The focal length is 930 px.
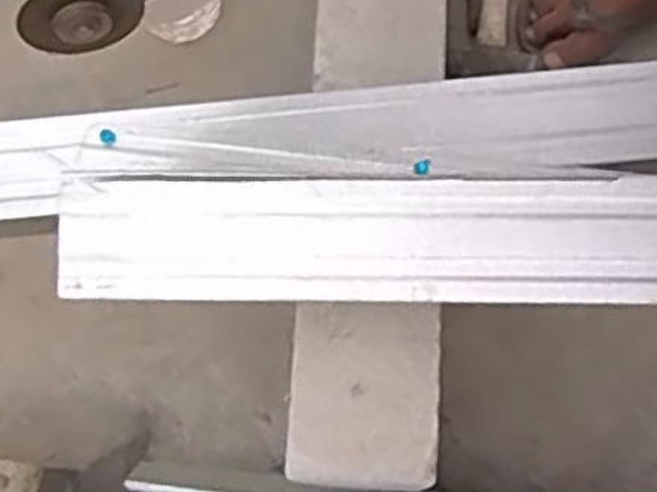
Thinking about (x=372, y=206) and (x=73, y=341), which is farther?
(x=73, y=341)

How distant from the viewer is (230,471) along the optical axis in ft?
2.663

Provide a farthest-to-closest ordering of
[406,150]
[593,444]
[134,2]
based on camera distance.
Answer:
[593,444] → [406,150] → [134,2]

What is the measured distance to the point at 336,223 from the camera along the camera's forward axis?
1.801ft

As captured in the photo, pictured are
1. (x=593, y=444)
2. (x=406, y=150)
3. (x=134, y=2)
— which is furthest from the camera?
(x=593, y=444)

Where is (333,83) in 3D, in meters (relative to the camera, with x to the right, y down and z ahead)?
(0.004, -0.122, 0.692)

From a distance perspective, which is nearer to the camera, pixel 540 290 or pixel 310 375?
pixel 540 290

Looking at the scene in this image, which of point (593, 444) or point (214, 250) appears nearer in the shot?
point (214, 250)

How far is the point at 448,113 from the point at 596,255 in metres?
0.160

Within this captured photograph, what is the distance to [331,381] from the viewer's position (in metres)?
0.634

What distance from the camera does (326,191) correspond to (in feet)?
1.805

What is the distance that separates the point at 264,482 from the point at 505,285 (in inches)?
13.85

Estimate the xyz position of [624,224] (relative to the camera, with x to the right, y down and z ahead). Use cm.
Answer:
(17.3, -1.3, 53.8)

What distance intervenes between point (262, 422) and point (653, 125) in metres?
0.413

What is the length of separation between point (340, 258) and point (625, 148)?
0.219 meters

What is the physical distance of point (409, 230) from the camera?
54.7 cm

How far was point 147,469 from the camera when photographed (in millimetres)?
762

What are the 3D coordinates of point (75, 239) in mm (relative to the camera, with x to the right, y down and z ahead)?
(-151, -4, 568)

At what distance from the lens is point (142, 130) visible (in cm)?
65.6

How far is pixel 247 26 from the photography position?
0.954 metres

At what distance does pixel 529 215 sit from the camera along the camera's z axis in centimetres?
54.3

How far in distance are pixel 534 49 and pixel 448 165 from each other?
307 millimetres

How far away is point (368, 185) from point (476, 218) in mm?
67
